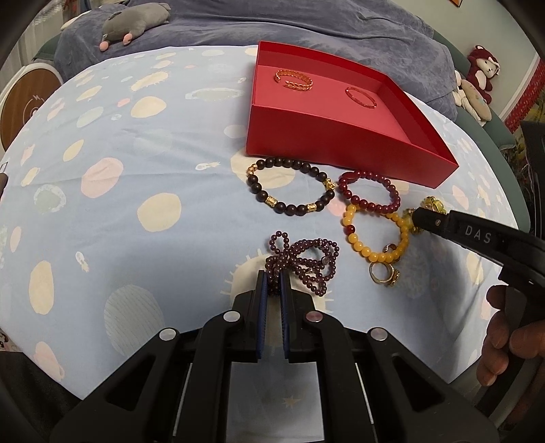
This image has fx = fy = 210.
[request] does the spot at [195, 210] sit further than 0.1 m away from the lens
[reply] yes
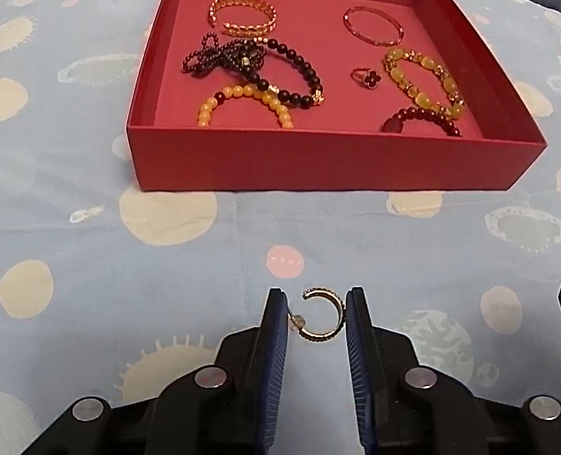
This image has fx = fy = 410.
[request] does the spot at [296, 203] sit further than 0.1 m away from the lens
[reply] yes
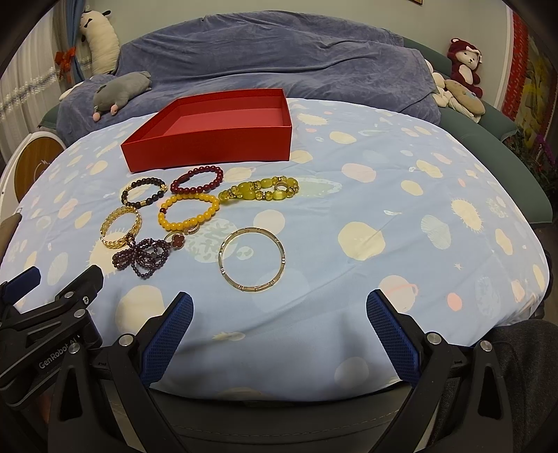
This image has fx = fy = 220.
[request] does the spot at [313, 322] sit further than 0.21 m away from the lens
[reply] no
